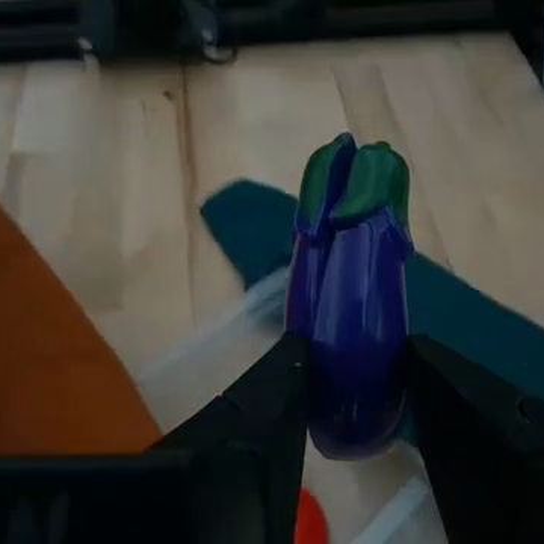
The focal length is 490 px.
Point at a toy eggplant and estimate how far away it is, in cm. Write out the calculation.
Location: (345, 293)
Edges: (288, 294), (406, 300)
Span in the image = √((406 - 288)² + (300 - 294)²) = 118 px
True span ≈ 2.4 cm
Distance = focal length · true span / span in the image = 490 · 2.4 / 118 = 10.0 cm
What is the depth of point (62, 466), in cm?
3.5
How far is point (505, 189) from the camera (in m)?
0.396
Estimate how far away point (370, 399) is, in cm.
9.5
